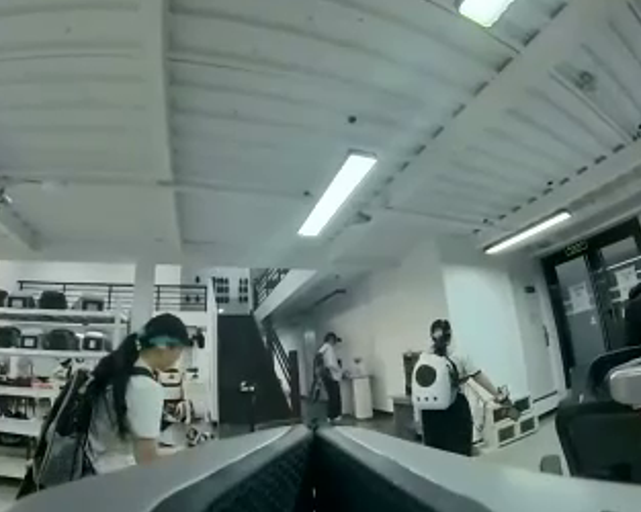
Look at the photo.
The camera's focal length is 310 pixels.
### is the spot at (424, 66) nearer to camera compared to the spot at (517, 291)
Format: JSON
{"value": true}

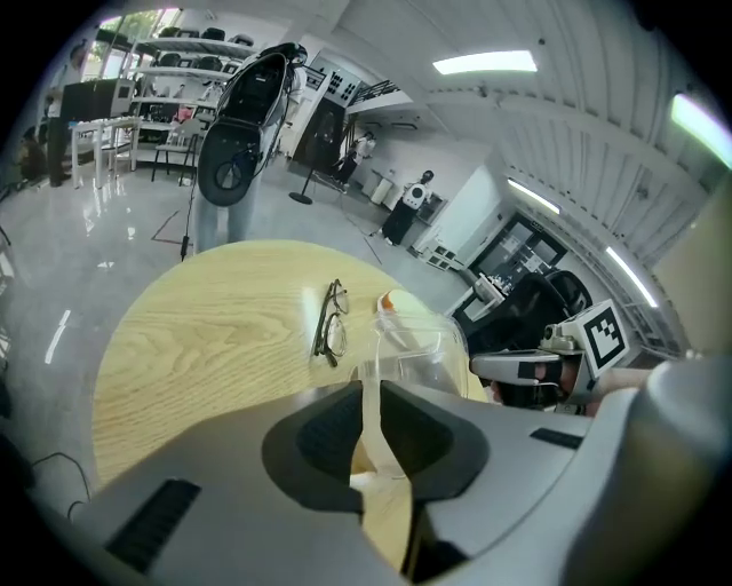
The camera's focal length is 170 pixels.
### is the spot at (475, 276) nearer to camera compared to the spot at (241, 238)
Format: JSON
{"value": false}

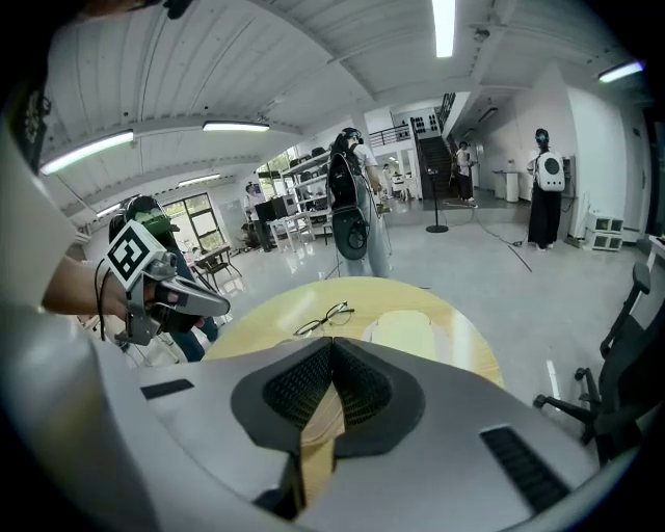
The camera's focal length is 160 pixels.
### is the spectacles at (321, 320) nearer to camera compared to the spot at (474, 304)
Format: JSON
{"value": true}

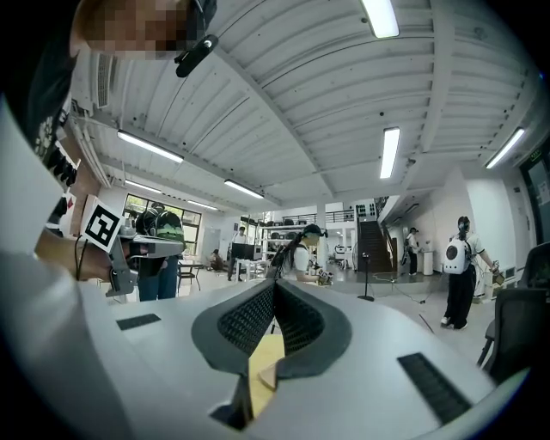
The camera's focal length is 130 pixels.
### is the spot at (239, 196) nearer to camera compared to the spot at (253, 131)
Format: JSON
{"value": false}

